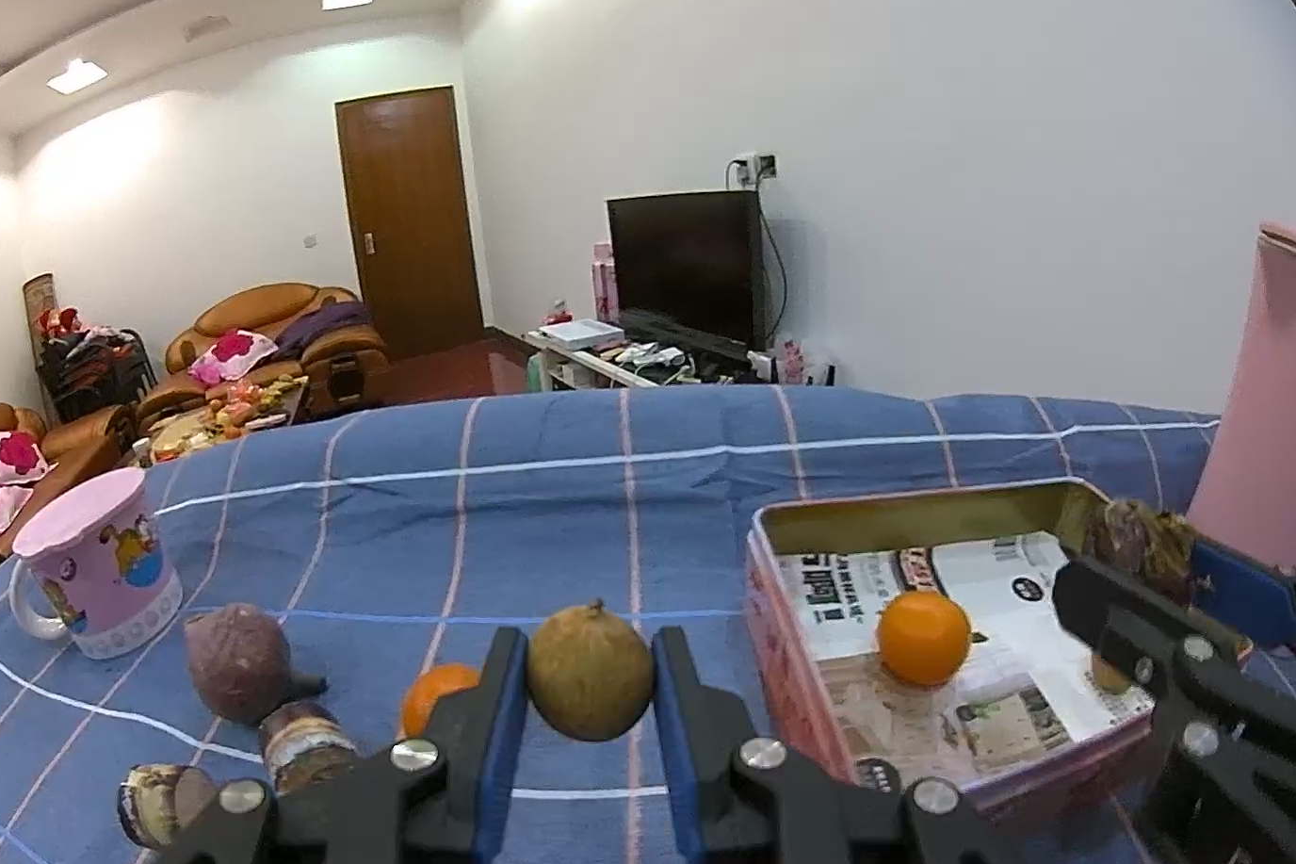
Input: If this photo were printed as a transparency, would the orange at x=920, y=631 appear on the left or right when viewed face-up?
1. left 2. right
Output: 2. right
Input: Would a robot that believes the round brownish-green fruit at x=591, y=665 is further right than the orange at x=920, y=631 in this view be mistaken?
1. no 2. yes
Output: 2. yes
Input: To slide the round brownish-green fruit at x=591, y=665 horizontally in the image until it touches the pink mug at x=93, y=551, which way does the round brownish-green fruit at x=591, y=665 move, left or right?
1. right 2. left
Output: 2. left
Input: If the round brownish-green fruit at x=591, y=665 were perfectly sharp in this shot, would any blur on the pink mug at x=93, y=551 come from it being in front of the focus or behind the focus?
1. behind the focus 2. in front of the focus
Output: 1. behind the focus
